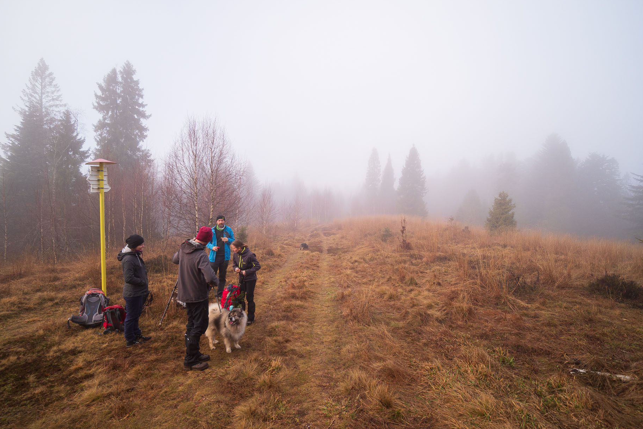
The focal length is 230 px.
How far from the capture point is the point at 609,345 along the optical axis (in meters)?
3.83

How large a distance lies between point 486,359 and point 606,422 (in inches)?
49.4

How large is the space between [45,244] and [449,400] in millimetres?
20422

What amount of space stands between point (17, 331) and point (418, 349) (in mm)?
8012

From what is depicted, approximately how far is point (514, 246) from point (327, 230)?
1724 cm

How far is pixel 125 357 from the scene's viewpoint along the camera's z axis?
394 centimetres

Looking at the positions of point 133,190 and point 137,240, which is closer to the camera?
point 137,240

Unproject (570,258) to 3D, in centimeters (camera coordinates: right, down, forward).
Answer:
(837, 153, 785)

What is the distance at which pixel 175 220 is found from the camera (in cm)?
1343

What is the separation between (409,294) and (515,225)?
14.8m

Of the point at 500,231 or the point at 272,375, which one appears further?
the point at 500,231

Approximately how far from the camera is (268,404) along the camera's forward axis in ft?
9.79

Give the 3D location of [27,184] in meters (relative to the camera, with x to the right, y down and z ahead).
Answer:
(-20.72, -2.08, 15.92)

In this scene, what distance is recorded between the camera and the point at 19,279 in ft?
24.4

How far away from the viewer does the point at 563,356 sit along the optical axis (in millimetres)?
3703

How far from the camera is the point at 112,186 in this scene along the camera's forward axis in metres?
14.2

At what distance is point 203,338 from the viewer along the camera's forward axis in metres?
5.02

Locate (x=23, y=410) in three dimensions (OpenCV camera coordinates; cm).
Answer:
(-372, 245, 277)

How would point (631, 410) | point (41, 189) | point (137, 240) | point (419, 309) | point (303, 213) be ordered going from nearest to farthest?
point (631, 410), point (137, 240), point (419, 309), point (41, 189), point (303, 213)

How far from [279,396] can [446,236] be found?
1310cm

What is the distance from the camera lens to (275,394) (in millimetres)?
3179

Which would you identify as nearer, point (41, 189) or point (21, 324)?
point (21, 324)

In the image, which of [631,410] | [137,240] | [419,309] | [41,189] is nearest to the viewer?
[631,410]
